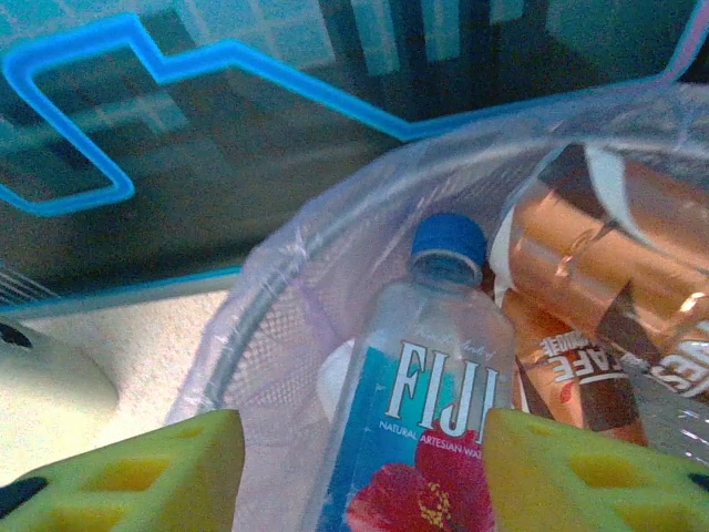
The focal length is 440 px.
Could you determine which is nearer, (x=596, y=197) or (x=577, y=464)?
(x=577, y=464)

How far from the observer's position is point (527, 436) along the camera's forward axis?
0.248 feet

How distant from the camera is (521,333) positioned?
171 millimetres

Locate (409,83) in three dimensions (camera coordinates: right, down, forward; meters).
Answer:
(0.040, -0.140, 0.324)

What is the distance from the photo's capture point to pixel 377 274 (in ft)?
0.643

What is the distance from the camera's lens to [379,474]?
122 mm

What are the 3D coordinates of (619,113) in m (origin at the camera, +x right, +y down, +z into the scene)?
(0.097, -0.058, 0.158)

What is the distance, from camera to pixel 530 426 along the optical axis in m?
0.080

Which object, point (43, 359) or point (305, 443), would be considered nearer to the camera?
point (305, 443)

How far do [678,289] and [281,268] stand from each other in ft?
0.420

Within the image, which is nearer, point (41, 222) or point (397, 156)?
point (397, 156)

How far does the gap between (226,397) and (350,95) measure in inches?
10.03

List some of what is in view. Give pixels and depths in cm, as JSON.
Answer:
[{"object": "Fiji bottle", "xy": [438, 400], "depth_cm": 13.2}]

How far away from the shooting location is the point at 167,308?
20.69 inches

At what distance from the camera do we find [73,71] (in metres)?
0.302

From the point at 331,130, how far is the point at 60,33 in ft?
0.634

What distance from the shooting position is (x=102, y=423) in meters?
0.465

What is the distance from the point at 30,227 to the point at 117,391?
0.656 ft
